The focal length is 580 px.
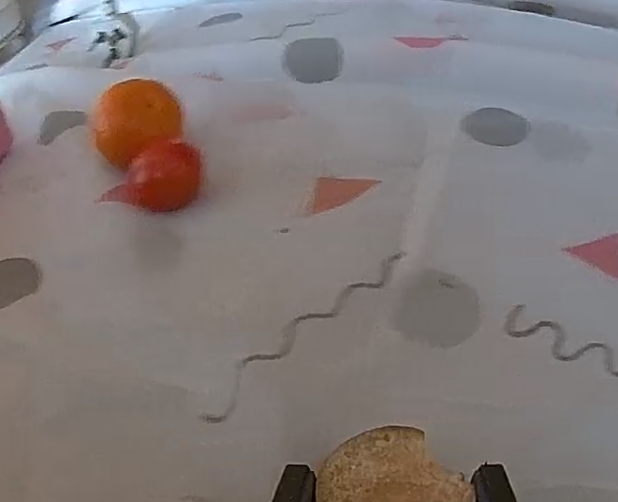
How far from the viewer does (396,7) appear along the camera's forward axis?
1.153 feet

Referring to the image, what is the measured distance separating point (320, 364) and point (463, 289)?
5.3cm

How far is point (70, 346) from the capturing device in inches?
6.73

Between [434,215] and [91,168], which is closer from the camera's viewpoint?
[434,215]

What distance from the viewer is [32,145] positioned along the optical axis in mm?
274

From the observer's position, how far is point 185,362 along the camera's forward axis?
16.4 cm

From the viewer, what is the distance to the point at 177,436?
145mm

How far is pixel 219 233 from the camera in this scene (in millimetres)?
206

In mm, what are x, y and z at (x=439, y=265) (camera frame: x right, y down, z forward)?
(43, 5, 188)

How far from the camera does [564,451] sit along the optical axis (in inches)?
5.19

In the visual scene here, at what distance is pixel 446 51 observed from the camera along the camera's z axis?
0.263 meters

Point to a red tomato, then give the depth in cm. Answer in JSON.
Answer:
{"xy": [167, 174], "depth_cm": 21.0}

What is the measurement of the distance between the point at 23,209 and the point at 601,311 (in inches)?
9.09

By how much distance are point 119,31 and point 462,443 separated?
1.097ft

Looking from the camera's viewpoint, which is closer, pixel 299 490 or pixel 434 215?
pixel 299 490

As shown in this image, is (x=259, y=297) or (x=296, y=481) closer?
(x=296, y=481)

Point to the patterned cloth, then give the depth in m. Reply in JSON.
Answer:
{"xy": [593, 235], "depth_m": 0.193}

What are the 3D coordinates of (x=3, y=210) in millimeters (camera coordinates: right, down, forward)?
(-138, -22, 233)

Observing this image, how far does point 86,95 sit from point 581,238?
0.257m
